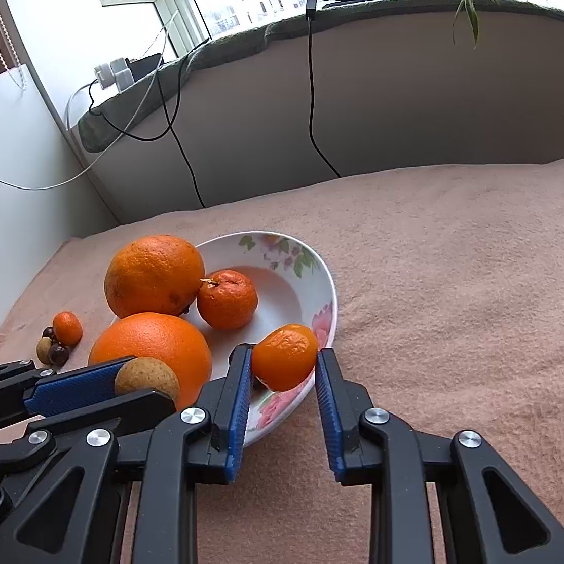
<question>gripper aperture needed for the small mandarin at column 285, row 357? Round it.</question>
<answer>3 cm</answer>
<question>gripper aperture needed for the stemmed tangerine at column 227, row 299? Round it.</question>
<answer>4 cm</answer>
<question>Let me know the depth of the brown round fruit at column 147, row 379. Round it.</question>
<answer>10 cm</answer>
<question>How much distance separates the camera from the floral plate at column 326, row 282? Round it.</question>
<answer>18 cm</answer>
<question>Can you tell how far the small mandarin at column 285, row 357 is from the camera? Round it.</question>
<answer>11 cm</answer>
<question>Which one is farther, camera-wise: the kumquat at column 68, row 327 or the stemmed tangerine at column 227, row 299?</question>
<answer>The kumquat</answer>
